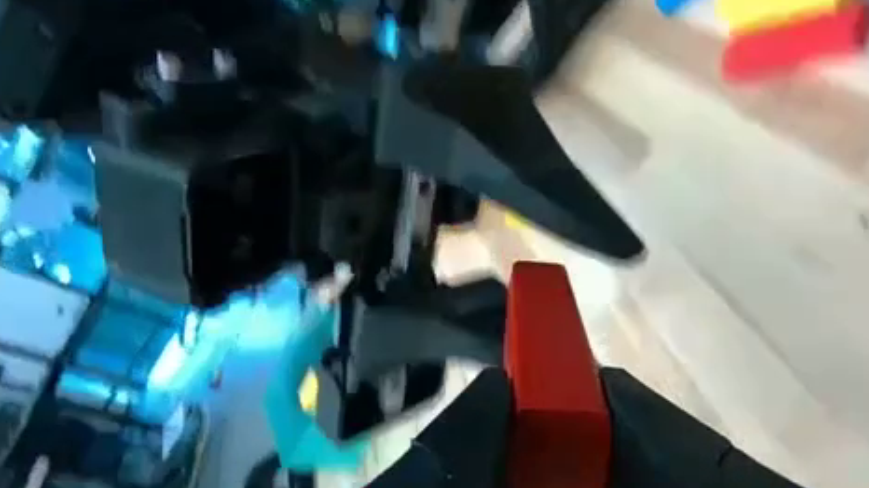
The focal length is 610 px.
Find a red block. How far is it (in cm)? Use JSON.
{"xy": [558, 449], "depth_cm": 9.3}
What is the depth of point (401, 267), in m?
0.216
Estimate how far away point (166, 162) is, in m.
0.155
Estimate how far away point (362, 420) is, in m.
0.230
